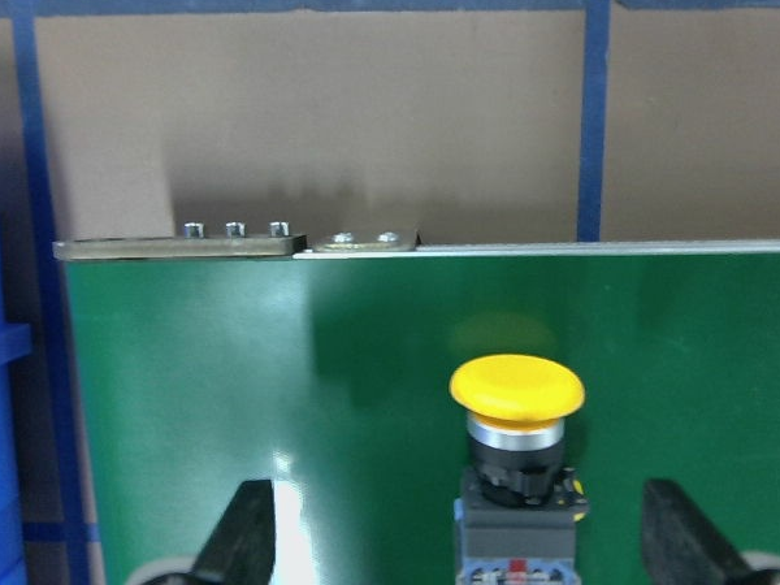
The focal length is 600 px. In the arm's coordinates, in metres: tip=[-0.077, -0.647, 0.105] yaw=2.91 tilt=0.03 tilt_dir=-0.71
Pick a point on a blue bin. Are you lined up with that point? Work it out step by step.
Blue bin: pixel (13, 337)
Going straight down, the gripper lands at: (457, 430)
Error right in the picture ≈ -0.190 m
Error up in the picture ≈ 0.025 m
Picture right, in the arm's axes = (cos(yaw), sin(yaw)) = (cos(2.91), sin(2.91)) = (-0.973, 0.230)
Picture up, in the arm's axes = (-sin(yaw), cos(yaw)) = (-0.230, -0.973)
Move = error right · picture right + error up · picture up = -0.190 · (-0.973, 0.230) + 0.025 · (-0.230, -0.973) = (0.179, -0.068) m
New position = tip + move = (-0.077, -0.647) + (0.179, -0.068) = (0.102, -0.715) m
Distance to move = √(0.179² + (-0.068)²) = 0.191 m
Lined up (within 0.02 m)? 0.191 ≥ 0.02, so no
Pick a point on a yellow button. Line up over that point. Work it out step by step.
Yellow button: pixel (527, 390)
Going straight down, the gripper lands at: (457, 430)
Error right in the picture ≈ 0.021 m
Error up in the picture ≈ 0.019 m
Picture right, in the arm's axes = (cos(yaw), sin(yaw)) = (cos(2.91), sin(2.91)) = (-0.973, 0.230)
Picture up, in the arm's axes = (-sin(yaw), cos(yaw)) = (-0.230, -0.973)
Move = error right · picture right + error up · picture up = 0.021 · (-0.973, 0.230) + 0.019 · (-0.230, -0.973) = (-0.025, -0.014) m
New position = tip + move = (-0.077, -0.647) + (-0.025, -0.014) = (-0.102, -0.661) m
Distance to move = √((-0.025)² + (-0.014)²) = 0.029 m
Already lined up (within 0.02 m)? 0.029 ≥ 0.02, so no
